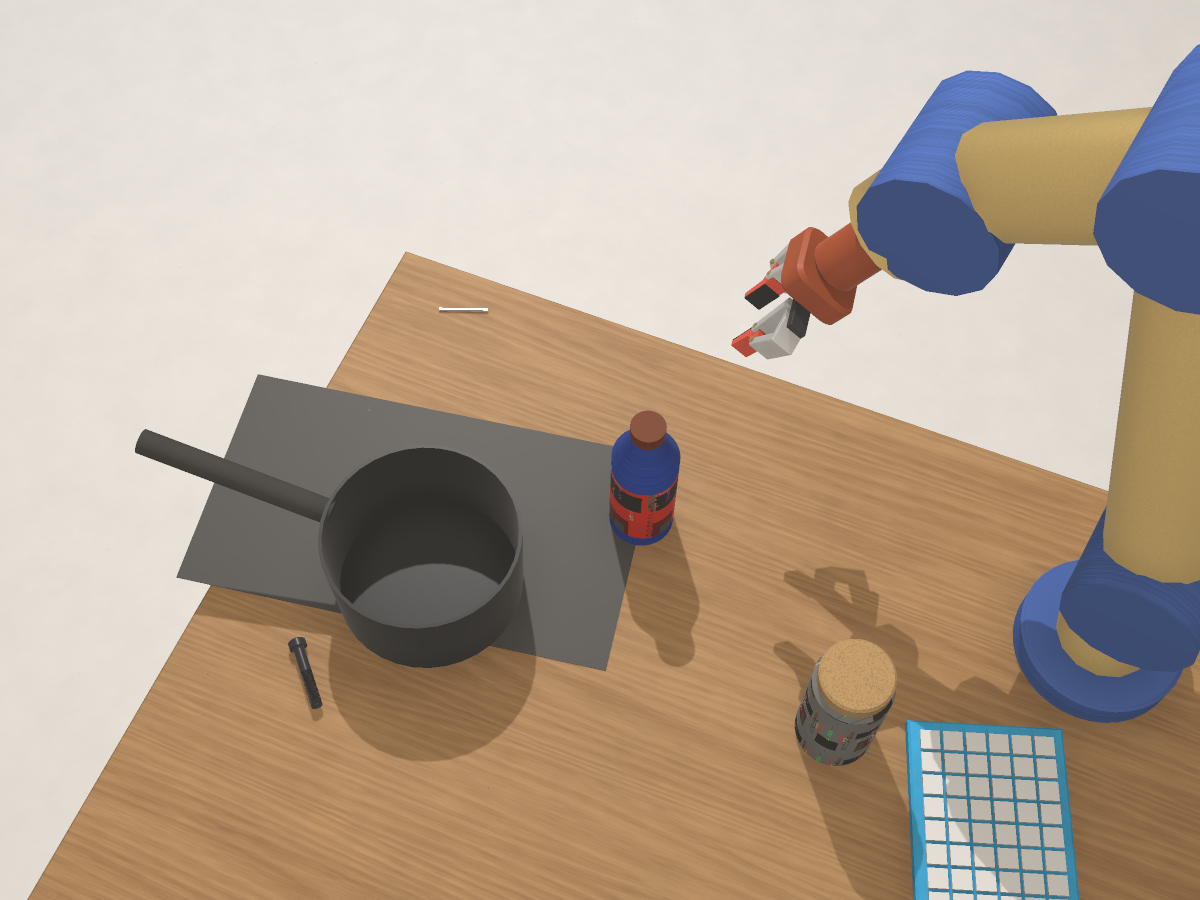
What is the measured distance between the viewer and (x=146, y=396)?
220.2cm

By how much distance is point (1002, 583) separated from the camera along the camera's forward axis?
1316mm

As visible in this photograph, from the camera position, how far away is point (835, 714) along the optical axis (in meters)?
1.135

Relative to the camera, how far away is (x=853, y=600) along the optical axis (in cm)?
130.6

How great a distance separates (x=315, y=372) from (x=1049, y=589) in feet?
4.189

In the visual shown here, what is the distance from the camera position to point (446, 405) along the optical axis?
140.0 cm

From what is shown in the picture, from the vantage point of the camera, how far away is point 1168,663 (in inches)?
44.42

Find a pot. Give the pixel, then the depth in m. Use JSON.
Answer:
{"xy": [400, 544], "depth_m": 1.323}

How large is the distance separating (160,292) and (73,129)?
381mm

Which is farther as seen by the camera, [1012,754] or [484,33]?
[484,33]

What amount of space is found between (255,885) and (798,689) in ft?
1.561

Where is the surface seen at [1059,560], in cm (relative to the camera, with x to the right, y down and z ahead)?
(41.4, 10.0, 132.8)

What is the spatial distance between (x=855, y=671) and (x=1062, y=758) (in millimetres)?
225

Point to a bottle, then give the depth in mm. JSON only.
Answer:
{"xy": [643, 480], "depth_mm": 1227}

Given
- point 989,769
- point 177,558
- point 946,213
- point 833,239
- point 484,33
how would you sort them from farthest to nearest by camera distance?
point 484,33
point 177,558
point 989,769
point 833,239
point 946,213

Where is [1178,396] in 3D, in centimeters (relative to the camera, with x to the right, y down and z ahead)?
(36.0, -3.3, 91.9)

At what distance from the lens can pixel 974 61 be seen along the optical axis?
255.3 cm

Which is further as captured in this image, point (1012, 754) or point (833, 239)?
point (1012, 754)

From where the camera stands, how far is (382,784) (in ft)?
4.003
